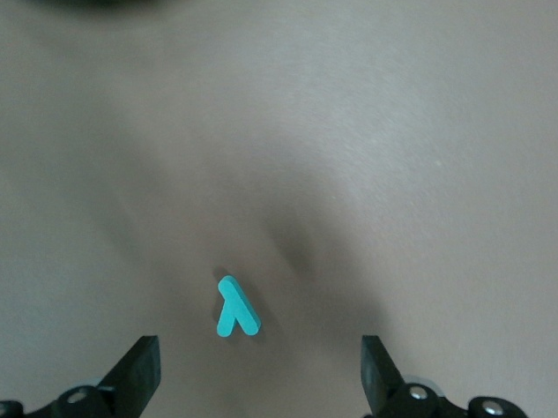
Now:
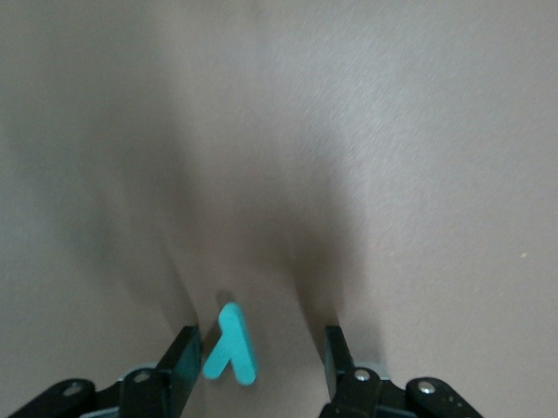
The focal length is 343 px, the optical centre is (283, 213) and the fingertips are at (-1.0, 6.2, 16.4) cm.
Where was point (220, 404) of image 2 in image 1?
[236, 353]
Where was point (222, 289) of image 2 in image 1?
[215, 264]
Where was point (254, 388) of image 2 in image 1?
[260, 335]
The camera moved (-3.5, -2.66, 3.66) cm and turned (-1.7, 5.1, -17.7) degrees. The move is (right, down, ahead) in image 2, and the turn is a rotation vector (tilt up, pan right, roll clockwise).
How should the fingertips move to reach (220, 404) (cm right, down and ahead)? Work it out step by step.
In image 1: (236, 353)
Lens distortion: small
With the camera's turn undone = (236, 353) rotated by (1.7, -5.1, 17.7) degrees = (166, 319)
Shift in y = 319 - 404 = -85 px
Pixels from centre = 319 - 213 = 106 px
Depth = (focal length * move down - pixels from centre * move ahead) / shift = (343 * (-2.66) - 106 * 3.66) / (-85) = (-912.38 - 387.96) / (-85) = -1300.34 / (-85) = 15.3 cm
Right of the camera = (x - centre x) * depth / focal length = (220 - 283) * 15.3 / 343 = -2.8 cm
Down from the camera = (y - centre y) * depth / focal length = (404 - 213) * 15.3 / 343 = 8.5 cm
Offset = (right, down, depth) - fingertips = (-2.8, 8.5, 15.3) - (-1.0, 6.2, 16.4) = (-1.8, 2.3, -1.1) cm
Between the fingers? no
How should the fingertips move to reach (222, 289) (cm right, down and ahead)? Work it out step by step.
In image 1: (215, 264)
Lens distortion: small
With the camera's turn undone = (215, 264) rotated by (1.7, -5.1, 17.7) degrees = (172, 227)
Shift in y = 227 - 289 = -62 px
Pixels from centre = 227 - 213 = 14 px
Depth = (focal length * move down - pixels from centre * move ahead) / shift = (343 * (-2.66) - 14 * 3.66) / (-62) = (-912.38 - 51.24) / (-62) = -963.62 / (-62) = 15.5 cm
Right of the camera = (x - centre x) * depth / focal length = (222 - 283) * 15.5 / 343 = -2.8 cm
Down from the camera = (y - centre y) * depth / focal length = (289 - 213) * 15.5 / 343 = 3.4 cm
Offset = (right, down, depth) - fingertips = (-2.8, 3.4, 15.5) - (-1.0, 6.2, 16.4) = (-1.8, -2.8, -0.9) cm
Between the fingers? no
